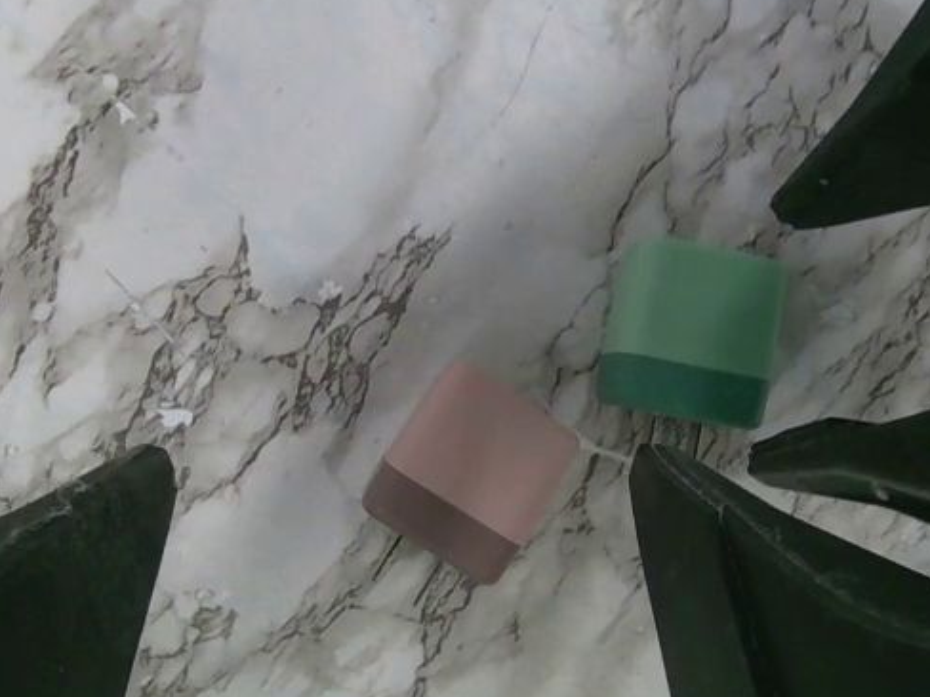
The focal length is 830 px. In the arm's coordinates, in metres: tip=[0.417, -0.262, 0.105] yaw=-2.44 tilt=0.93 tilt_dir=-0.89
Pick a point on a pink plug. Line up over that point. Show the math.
Pink plug: pixel (473, 497)
Spot straight below the gripper: (407, 451)
Error right in the image ~ 0.017 m
Error up in the image ~ -0.012 m
Image right, in the arm's axes = (cos(yaw), sin(yaw)) = (cos(-2.44), sin(-2.44)) = (-0.764, -0.645)
Image up, in the arm's axes = (-sin(yaw), cos(yaw)) = (0.645, -0.764)
Move = error right * image right + error up * image up = 0.017 * (-0.764, -0.645) + (-0.012) * (0.645, -0.764) = (-0.021, -0.002) m
Target = tip + move = (0.417, -0.262) + (-0.021, -0.002) = (0.396, -0.264) m
Length of the move = sqrt((-0.021)**2 + (-0.002)**2) = 0.021 m
Lined up before the move (within 0.02 m)? 0.021 >= 0.02, so no
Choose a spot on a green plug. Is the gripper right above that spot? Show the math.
Green plug: pixel (692, 330)
Spot straight below the gripper: (407, 451)
Error right in the image ~ 0.073 m
Error up in the image ~ 0.031 m
Image right, in the arm's axes = (cos(yaw), sin(yaw)) = (cos(-2.44), sin(-2.44)) = (-0.764, -0.645)
Image up, in the arm's axes = (-sin(yaw), cos(yaw)) = (0.645, -0.764)
Move = error right * image right + error up * image up = 0.073 * (-0.764, -0.645) + 0.031 * (0.645, -0.764) = (-0.036, -0.071) m
Target = tip + move = (0.417, -0.262) + (-0.036, -0.071) = (0.381, -0.333) m
Length of the move = sqrt((-0.036)**2 + (-0.071)**2) = 0.080 m
Lined up (within 0.02 m)? 0.080 >= 0.02, so no
